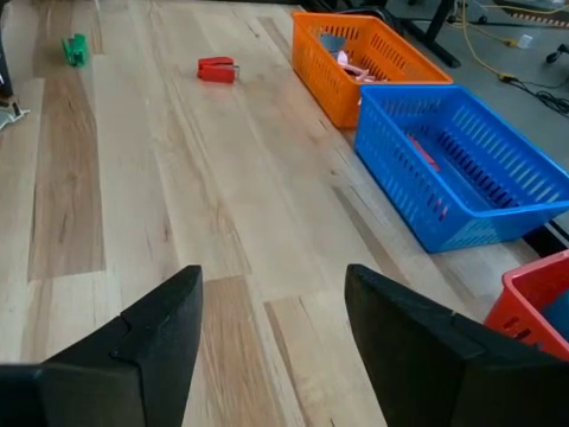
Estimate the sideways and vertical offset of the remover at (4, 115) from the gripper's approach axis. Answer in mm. left 202 mm / up 23 mm
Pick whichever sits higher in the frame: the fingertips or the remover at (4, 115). the remover at (4, 115)
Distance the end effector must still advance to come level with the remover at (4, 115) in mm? 214 mm
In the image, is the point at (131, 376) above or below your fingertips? below
